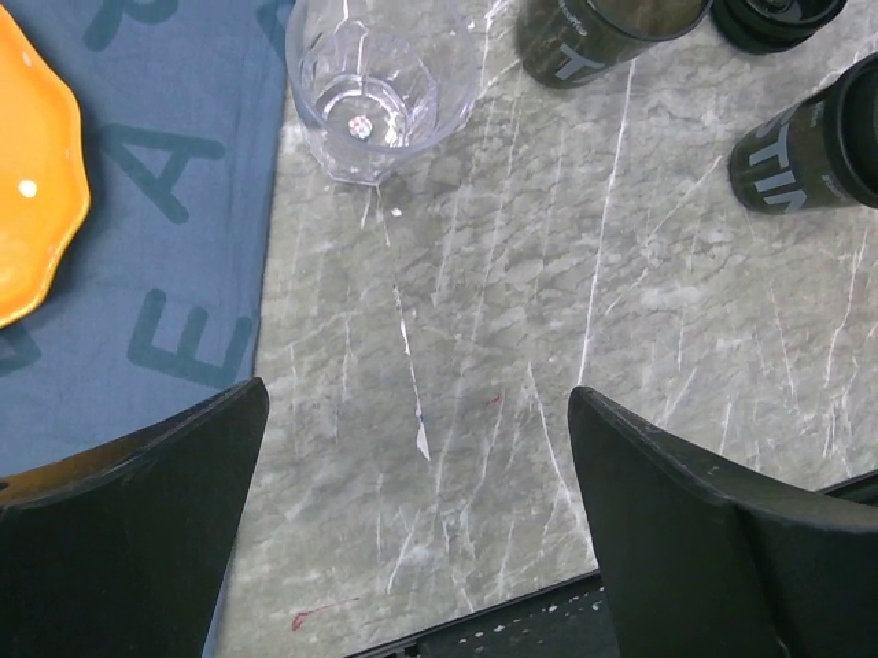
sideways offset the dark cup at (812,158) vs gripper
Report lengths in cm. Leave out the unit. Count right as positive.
+22.7

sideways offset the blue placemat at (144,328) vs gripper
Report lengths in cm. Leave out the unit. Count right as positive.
-15.1

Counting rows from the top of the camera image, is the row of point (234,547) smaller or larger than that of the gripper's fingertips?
larger

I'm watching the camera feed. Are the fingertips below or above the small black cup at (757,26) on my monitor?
below

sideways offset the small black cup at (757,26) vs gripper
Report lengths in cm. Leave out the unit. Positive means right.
+22.3

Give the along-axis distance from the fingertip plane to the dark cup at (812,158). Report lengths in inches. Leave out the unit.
8.0

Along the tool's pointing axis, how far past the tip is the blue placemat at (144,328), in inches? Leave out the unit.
3.9

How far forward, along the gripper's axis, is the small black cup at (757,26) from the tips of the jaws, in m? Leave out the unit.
0.318

